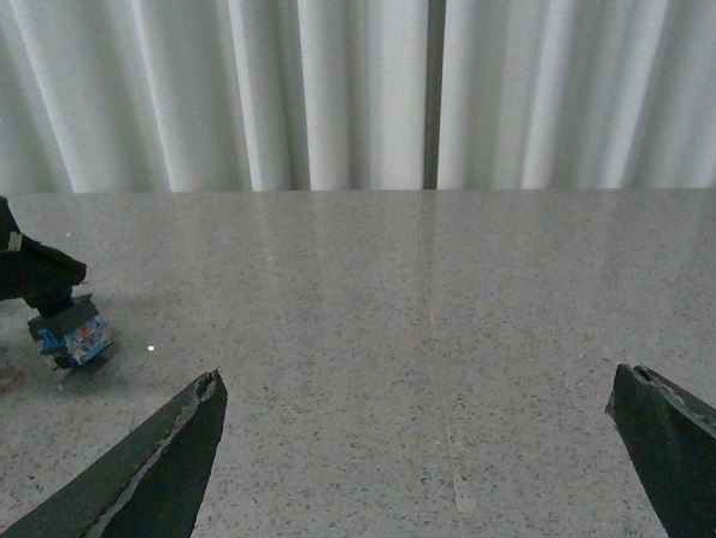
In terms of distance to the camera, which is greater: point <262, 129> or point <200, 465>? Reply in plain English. Point <262, 129> is the more distant one.
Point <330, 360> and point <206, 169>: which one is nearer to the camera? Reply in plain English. Should be point <330, 360>.
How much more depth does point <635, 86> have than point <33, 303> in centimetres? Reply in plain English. It's 29.0 cm farther away.
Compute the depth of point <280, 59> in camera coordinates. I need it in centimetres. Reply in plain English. 62.7 cm.
